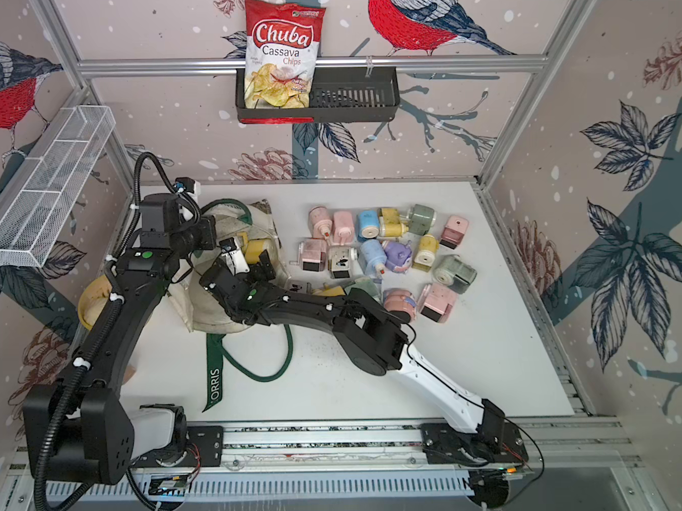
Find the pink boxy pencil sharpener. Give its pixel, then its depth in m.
(438, 302), 0.898 m
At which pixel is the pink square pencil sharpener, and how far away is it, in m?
(453, 230), 1.034 m
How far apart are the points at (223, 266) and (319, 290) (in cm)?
25.2
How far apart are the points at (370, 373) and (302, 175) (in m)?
0.755
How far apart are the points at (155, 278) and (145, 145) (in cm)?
74.5
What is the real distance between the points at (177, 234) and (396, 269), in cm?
58.7
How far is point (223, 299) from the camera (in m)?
0.781
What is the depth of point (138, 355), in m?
0.876
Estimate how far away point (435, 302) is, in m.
0.898
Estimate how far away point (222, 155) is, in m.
1.209
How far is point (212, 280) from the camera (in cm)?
76.1
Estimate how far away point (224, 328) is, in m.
0.887
